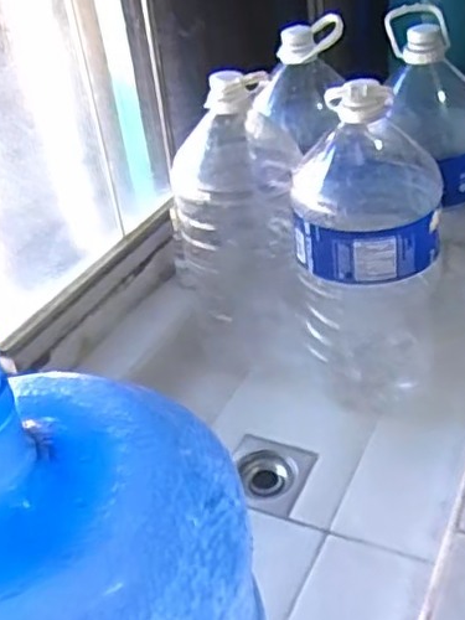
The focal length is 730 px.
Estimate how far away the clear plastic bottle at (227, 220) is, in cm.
97.2
